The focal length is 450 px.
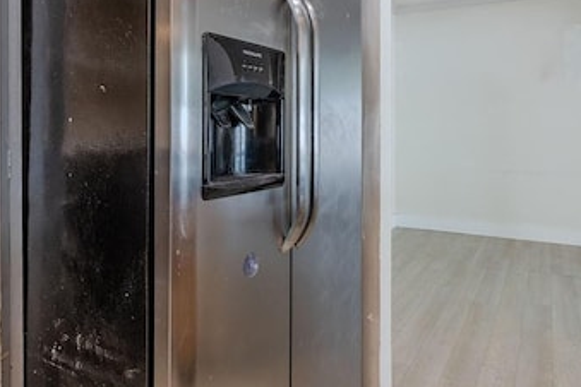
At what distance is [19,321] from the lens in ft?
3.74

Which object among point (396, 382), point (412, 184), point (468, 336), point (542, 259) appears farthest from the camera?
point (412, 184)

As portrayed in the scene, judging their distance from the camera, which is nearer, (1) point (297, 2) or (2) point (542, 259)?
(1) point (297, 2)

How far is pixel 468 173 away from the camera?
16.1 ft

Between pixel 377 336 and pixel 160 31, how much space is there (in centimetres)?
132

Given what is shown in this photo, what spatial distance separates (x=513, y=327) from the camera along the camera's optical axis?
8.91 feet

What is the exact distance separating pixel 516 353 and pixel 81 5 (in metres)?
2.50

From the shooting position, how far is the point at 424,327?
273cm

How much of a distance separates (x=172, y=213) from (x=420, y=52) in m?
4.70

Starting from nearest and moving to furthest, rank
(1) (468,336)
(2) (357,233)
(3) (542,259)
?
(2) (357,233) < (1) (468,336) < (3) (542,259)

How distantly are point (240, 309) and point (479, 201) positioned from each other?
440 cm

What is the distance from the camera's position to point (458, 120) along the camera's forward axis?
484 centimetres

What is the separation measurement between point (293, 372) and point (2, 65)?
1.04m

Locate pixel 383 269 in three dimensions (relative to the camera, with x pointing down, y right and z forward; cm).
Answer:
(27, 34, 171)

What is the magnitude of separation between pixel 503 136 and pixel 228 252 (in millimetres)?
4403

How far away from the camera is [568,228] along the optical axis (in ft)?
14.8

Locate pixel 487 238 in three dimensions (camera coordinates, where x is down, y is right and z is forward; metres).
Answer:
(0.44, 2.04, 4.75)

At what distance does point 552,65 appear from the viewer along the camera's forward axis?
429 centimetres

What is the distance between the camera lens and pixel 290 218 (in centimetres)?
116

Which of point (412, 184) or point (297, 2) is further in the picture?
point (412, 184)

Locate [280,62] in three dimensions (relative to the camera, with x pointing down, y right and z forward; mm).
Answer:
(-326, -25, 1081)

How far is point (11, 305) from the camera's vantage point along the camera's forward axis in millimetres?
1117

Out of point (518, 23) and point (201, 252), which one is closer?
point (201, 252)
